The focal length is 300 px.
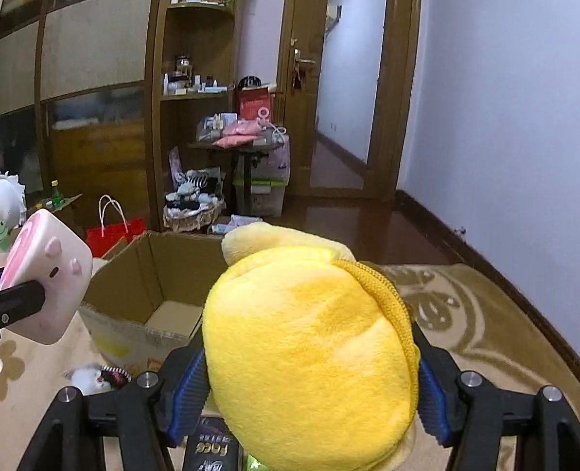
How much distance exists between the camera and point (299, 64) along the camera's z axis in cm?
164.4

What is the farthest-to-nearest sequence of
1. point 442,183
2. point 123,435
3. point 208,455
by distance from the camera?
point 442,183 → point 208,455 → point 123,435

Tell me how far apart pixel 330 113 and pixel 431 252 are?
1.289 m

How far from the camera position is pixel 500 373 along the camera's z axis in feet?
0.899

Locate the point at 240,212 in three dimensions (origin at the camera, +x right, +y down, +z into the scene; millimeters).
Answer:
(-268, -126, 1602)

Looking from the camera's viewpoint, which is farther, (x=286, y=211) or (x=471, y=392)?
(x=286, y=211)

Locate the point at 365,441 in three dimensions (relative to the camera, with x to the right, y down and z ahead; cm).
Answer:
(2.1, 6.1, 7.1)

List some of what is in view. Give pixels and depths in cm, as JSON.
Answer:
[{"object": "yellow plush toy", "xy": [310, 366], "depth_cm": 8.0}, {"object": "dark booklet", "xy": [213, 454], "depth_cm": 18.9}]

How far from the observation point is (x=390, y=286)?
0.090m

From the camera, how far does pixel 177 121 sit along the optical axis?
1.347 m

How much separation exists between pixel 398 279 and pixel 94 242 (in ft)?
2.938

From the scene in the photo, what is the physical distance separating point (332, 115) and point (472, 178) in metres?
1.201

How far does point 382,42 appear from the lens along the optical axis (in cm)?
160.8

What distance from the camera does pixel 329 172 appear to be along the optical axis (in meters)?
2.114

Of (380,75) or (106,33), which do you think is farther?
(380,75)

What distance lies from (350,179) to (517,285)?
1391 millimetres

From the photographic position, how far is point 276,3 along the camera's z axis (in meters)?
1.443

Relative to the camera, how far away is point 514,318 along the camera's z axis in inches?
15.10
